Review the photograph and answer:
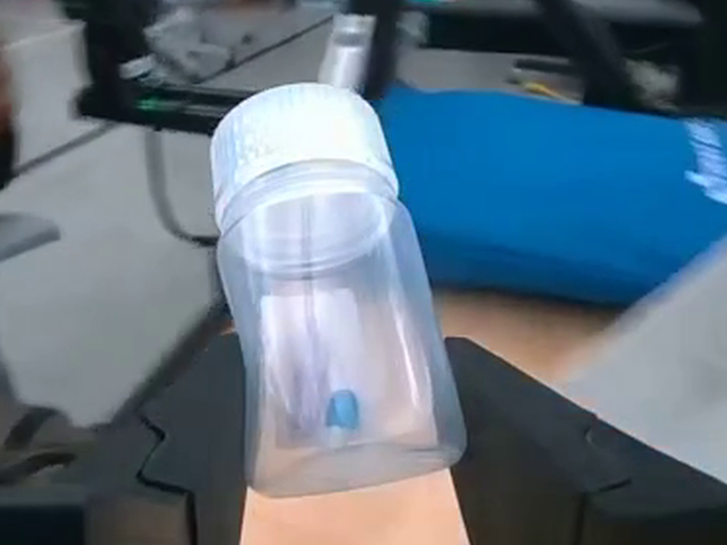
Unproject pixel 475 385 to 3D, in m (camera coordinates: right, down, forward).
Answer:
(0.015, 0.016, 0.091)

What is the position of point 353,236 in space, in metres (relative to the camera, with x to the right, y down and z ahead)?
(-0.002, -0.007, 0.119)

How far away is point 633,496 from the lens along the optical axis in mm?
62

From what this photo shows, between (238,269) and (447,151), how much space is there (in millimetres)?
249

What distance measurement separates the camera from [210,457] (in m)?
0.064

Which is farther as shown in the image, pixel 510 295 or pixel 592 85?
pixel 592 85

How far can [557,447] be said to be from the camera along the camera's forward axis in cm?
7.2

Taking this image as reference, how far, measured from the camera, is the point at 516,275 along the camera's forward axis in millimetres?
309

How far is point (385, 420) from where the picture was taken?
107 mm

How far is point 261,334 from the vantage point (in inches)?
4.47

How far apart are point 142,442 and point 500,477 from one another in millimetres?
45

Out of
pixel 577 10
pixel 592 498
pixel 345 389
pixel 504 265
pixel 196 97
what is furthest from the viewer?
pixel 196 97

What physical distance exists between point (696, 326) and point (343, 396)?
18.3 cm

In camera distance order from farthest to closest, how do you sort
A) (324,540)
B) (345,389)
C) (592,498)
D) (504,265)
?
1. (504,265)
2. (324,540)
3. (345,389)
4. (592,498)

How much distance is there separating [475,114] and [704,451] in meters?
0.203

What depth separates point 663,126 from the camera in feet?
1.191

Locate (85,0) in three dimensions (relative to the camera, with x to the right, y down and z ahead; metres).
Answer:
(-0.225, -0.220, 0.485)

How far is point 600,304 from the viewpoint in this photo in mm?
331

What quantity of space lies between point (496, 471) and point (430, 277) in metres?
0.233

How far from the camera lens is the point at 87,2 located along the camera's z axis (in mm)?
487

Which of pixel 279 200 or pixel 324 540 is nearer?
pixel 279 200

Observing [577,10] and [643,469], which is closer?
[643,469]
